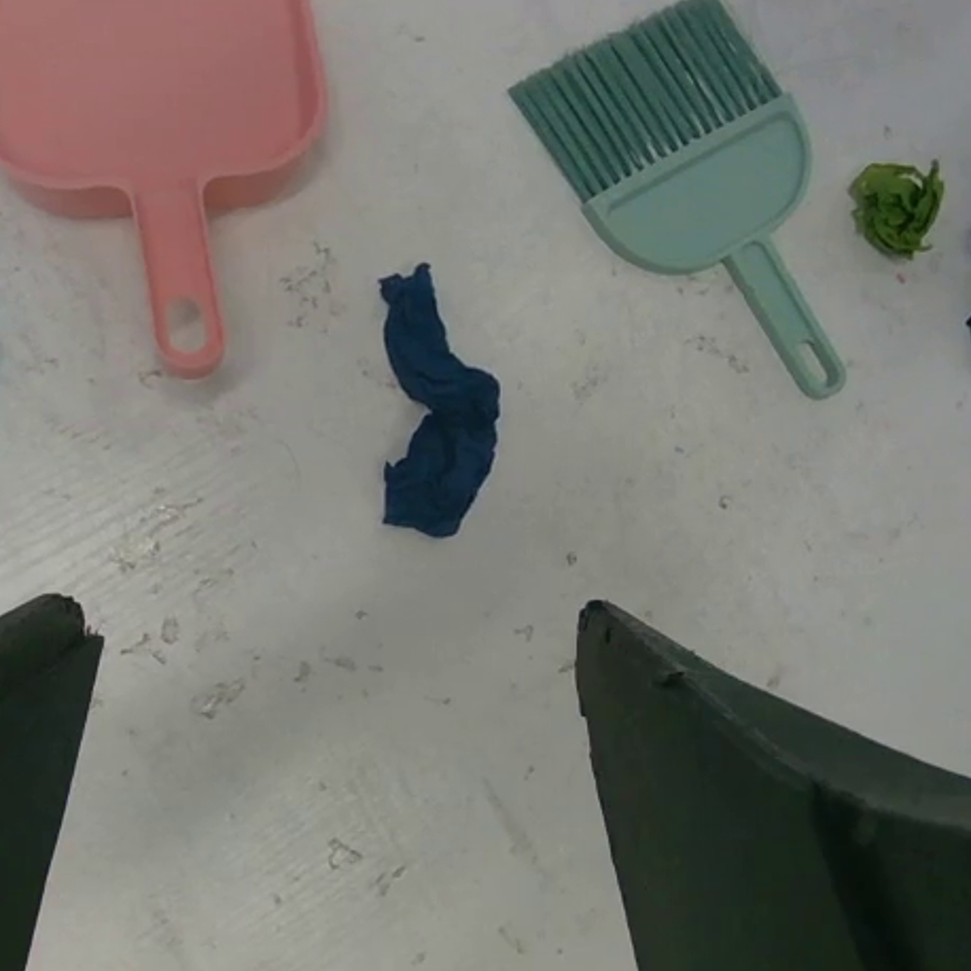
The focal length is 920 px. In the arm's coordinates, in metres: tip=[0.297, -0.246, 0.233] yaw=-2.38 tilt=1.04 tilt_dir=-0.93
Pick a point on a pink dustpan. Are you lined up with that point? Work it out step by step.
Pink dustpan: pixel (143, 96)
Going straight down, the gripper lands at: (241, 631)
Error right in the image ≈ -0.046 m
Error up in the image ≈ 0.218 m
Image right, in the arm's axes = (cos(yaw), sin(yaw)) = (cos(-2.38), sin(-2.38)) = (-0.724, -0.690)
Image up, in the arm's axes = (-sin(yaw), cos(yaw)) = (0.690, -0.724)
Move = error right * image right + error up * image up = -0.046 * (-0.724, -0.690) + 0.218 * (0.690, -0.724) = (0.184, -0.126) m
New position = tip + move = (0.297, -0.246) + (0.184, -0.126) = (0.481, -0.372) m
Length of the move = sqrt(0.184^2 + (-0.126)^2) = 0.223 m
Lined up (within 0.02 m)? 0.223 >= 0.02, so no
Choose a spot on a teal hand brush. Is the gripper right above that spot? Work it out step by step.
Teal hand brush: pixel (660, 113)
Going straight down, the gripper lands at: (241, 631)
Error right in the image ≈ 0.185 m
Error up in the image ≈ 0.236 m
Image right, in the arm's axes = (cos(yaw), sin(yaw)) = (cos(-2.38), sin(-2.38)) = (-0.724, -0.690)
Image up, in the arm's axes = (-sin(yaw), cos(yaw)) = (0.690, -0.724)
Move = error right * image right + error up * image up = 0.185 * (-0.724, -0.690) + 0.236 * (0.690, -0.724) = (0.029, -0.299) m
New position = tip + move = (0.297, -0.246) + (0.029, -0.299) = (0.326, -0.545) m
Length of the move = sqrt(0.029^2 + (-0.299)^2) = 0.300 m
Lined up (within 0.02 m)? 0.300 >= 0.02, so no
